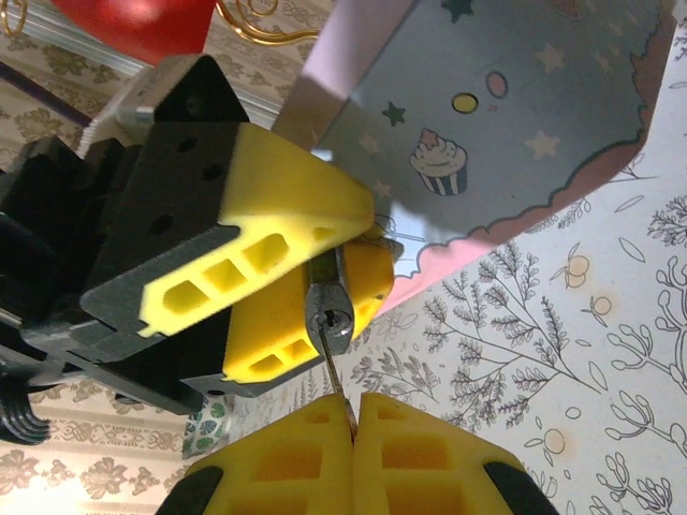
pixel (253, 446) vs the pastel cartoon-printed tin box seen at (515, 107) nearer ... Pixel (253, 446)
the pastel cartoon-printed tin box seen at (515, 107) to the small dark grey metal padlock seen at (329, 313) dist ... 6.7 centimetres
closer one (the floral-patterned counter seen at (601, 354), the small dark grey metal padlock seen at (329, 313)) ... The small dark grey metal padlock
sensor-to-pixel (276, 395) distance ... 48.4 centimetres
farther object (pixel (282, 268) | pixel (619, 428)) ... Pixel (619, 428)
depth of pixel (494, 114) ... 9.5 centimetres
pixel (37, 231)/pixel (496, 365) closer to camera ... Pixel (37, 231)
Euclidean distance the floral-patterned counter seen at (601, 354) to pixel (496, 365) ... 5.2 centimetres
